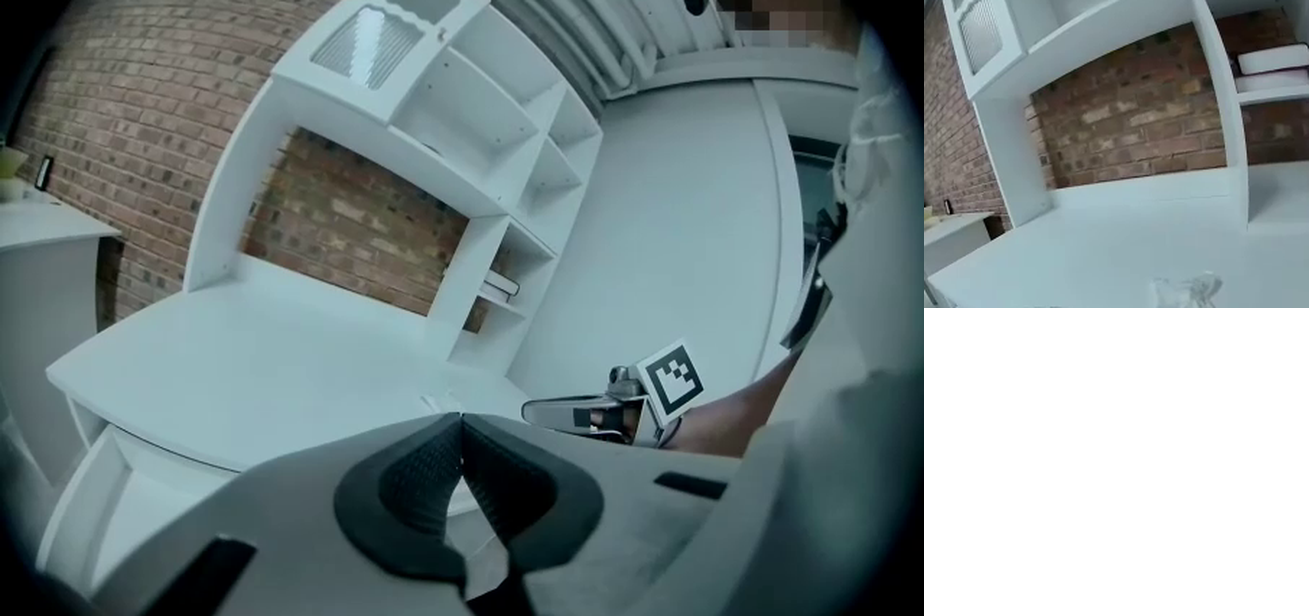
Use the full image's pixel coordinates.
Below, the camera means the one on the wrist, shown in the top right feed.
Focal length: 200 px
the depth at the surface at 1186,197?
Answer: 0.647m
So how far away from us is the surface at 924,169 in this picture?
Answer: 1.512m
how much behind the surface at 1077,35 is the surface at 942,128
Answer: 0.721m
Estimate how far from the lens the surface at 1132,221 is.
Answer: 0.547m
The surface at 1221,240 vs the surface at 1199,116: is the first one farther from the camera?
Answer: No
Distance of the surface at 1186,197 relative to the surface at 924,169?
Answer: 2.322m
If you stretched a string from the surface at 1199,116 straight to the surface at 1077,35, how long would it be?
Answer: 0.431m
